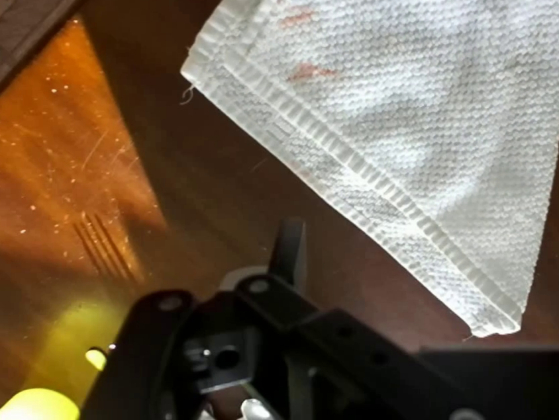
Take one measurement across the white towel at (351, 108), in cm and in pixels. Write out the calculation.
Physical size: about 20.5 cm
Opposite edges: (194, 85), (557, 139)
Size in pixels = sqrt((557 - 194)^2 + (139 - 85)^2) = 367 px
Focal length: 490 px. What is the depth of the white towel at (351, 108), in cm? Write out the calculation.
Distance = focal length * physical size / size in pixels = 490 * 20.5 / 367 = 27.4 cm
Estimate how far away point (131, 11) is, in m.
0.26
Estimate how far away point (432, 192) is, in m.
0.30
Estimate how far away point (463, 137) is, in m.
0.28
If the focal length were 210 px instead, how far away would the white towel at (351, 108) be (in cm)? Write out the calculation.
Distance = focal length * physical size / size in pixels = 210 * 20.5 / 367 = 11.7 cm
